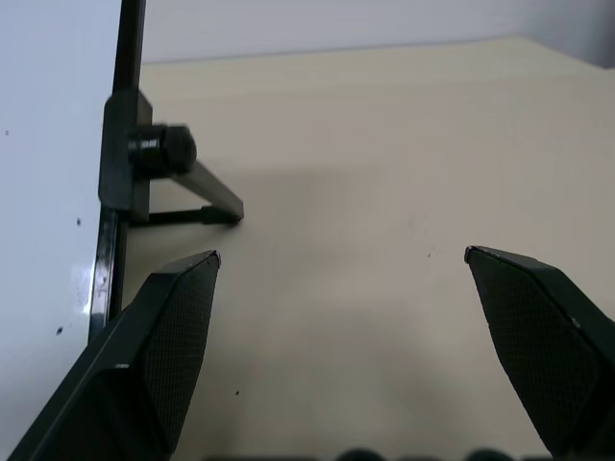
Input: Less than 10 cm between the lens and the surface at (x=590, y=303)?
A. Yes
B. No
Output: A. Yes
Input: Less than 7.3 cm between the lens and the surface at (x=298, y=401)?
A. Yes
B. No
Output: B. No
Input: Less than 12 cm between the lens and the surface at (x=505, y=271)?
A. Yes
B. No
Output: A. Yes
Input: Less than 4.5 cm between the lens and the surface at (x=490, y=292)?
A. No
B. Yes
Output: A. No
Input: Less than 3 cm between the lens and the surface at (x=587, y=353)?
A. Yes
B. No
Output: B. No
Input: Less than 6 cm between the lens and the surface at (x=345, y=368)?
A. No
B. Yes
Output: A. No
